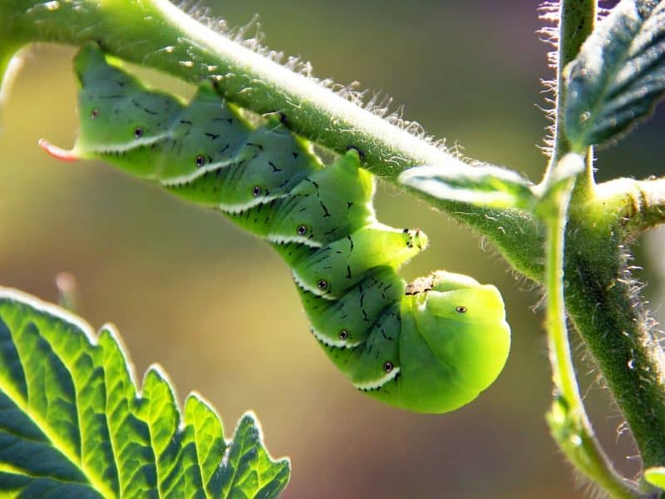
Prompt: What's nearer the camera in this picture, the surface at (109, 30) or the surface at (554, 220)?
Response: the surface at (554, 220)

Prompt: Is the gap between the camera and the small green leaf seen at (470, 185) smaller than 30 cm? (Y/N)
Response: Y

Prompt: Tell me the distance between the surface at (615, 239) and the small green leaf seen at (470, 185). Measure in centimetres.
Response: about 3.3 cm

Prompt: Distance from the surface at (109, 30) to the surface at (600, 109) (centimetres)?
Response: about 8.2 cm

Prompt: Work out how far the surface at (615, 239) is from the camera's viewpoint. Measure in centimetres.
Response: about 16.0 cm

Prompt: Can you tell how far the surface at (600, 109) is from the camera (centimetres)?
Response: about 14.5 cm

